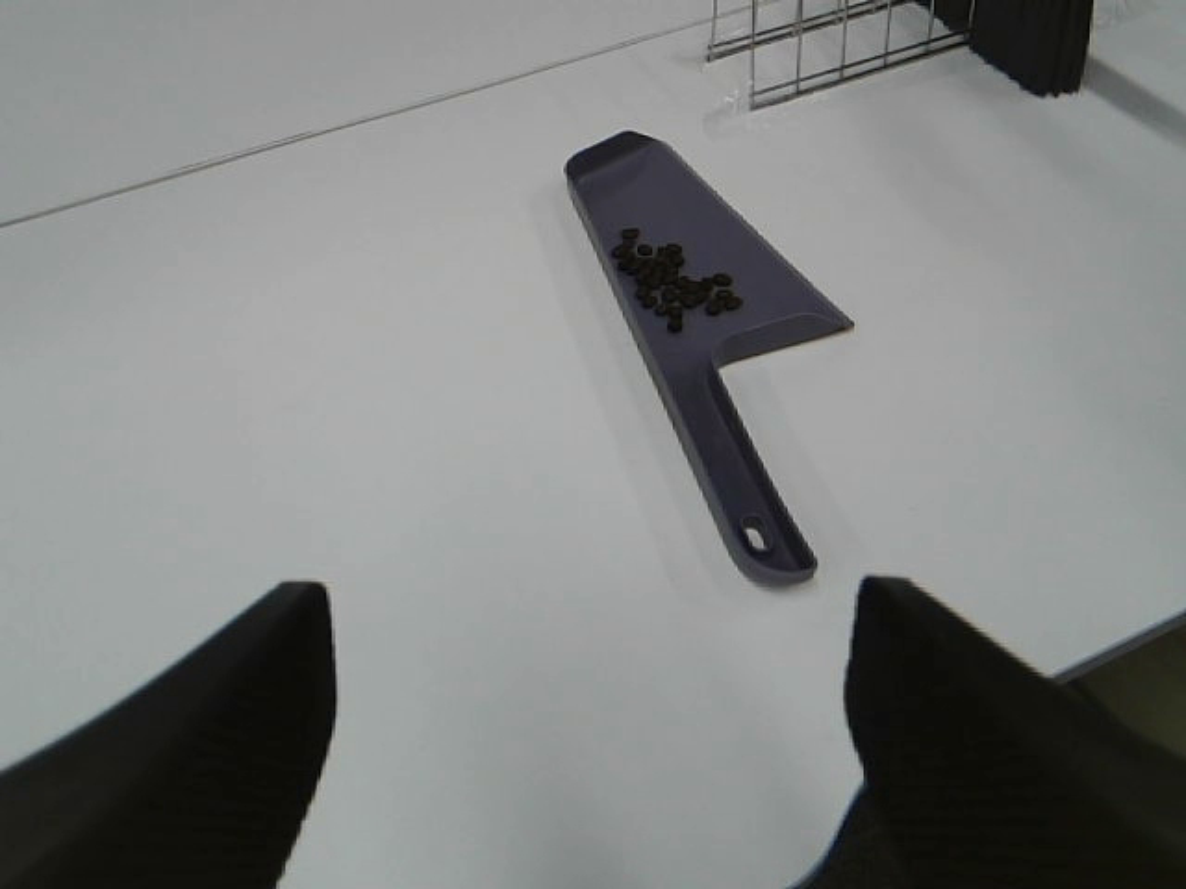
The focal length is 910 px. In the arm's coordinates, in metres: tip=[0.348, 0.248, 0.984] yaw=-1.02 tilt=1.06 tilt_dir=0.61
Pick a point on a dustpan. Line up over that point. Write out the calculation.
Dustpan: at (742, 471)
Spot straight below the gripper: below the image
Error right in the image ≈ 0.057 m
Error up in the image ≈ 0.209 m
Image right, in the arm's axes = (cos(yaw), sin(yaw)) = (cos(-1.02), sin(-1.02)) = (0.523, -0.852)
Image up, in the arm's axes = (-sin(yaw), cos(yaw)) = (0.852, 0.523)
Move = error right × image right + error up × image up = 0.057 × (0.523, -0.852) + 0.209 × (0.852, 0.523) = (0.208, 0.061) m
Target = tip + move = (0.348, 0.248) + (0.208, 0.061) = (0.556, 0.309) m
Distance to move = √(0.208² + 0.061²) = 0.217 m
Lined up to begin with (within 0.02 m)? 0.217 ≥ 0.02, so no
